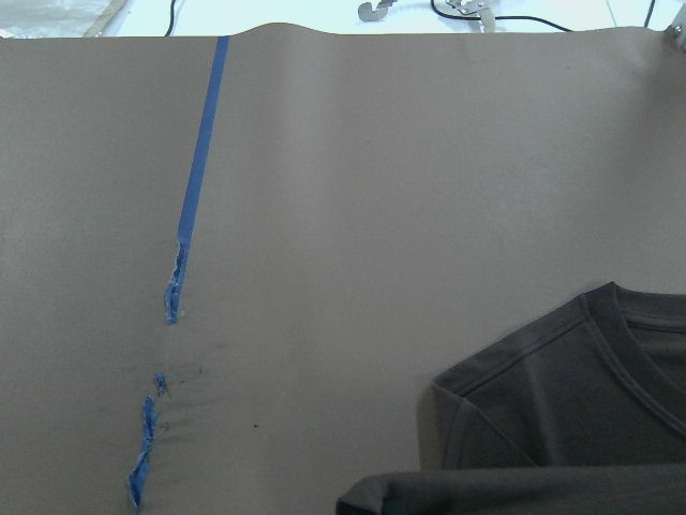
Is point <115, 296> or point <553, 441> the nearer one? Reply in plain English. Answer: point <553, 441>
How far is point <61, 395> from where the picture was taken, in cm? Round it. Reply in plain English. Answer: It's about 28 centimeters away.
Depth reading at point <235, 270>, in cm? Round it. Reply in plain English. Answer: About 32 centimeters.
please estimate depth for point <348, 254>
Measure in cm. Round it. Reply in plain English. Answer: About 32 centimeters from the camera.
the depth at point <681, 407>, in cm? Round it. Reply in plain English. Answer: 27 centimeters from the camera.
What's the depth to point <291, 387>, in cm? Round it. Reply in plain English. Answer: It's about 28 centimeters away.
Give the 3D distance separating point <235, 270> and point <348, 254>. Measure in cm. Round it. Reply in plain English. Answer: It's about 7 centimeters.
